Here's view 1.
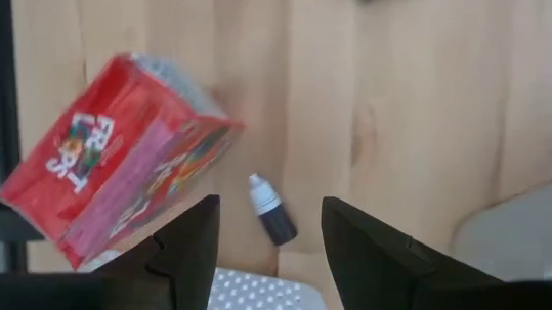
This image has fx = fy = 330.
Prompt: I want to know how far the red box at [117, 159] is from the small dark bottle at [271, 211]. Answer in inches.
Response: 4.8

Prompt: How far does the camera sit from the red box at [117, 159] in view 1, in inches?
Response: 4.5

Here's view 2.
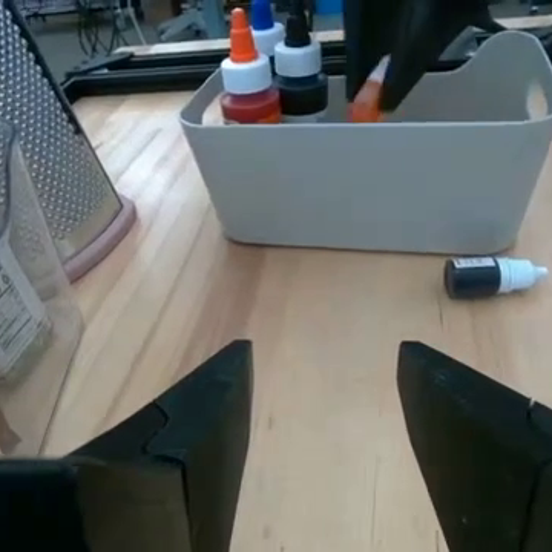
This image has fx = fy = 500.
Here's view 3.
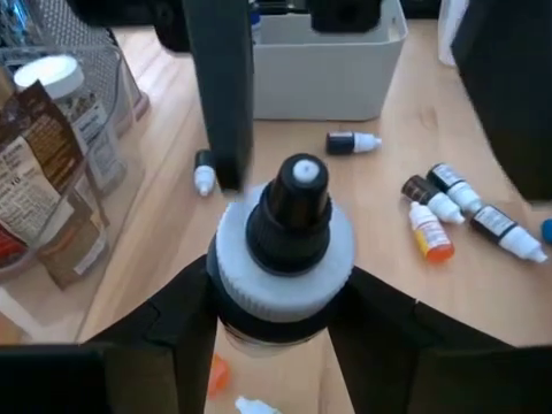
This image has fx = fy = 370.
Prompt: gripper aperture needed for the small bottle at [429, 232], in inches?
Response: 0.7

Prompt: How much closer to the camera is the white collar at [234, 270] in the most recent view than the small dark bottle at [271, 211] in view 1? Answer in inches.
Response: 5.3

